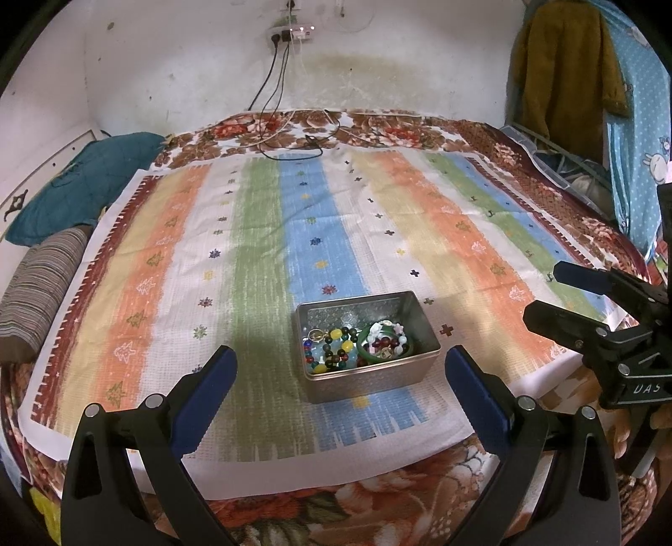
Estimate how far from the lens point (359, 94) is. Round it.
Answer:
Roughly 36 inches.
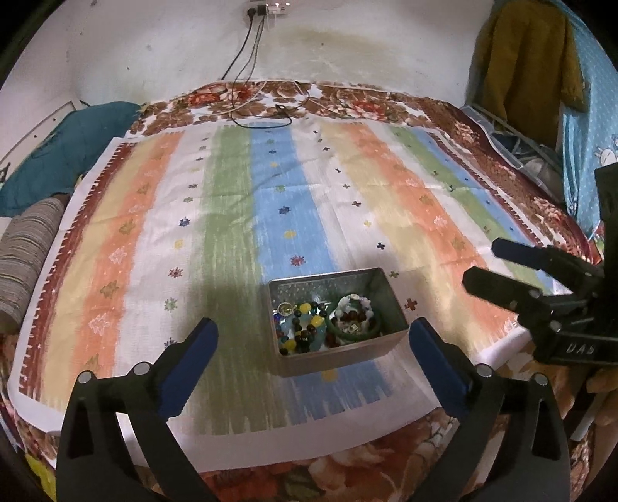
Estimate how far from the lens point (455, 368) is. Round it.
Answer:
Roughly 3 inches.
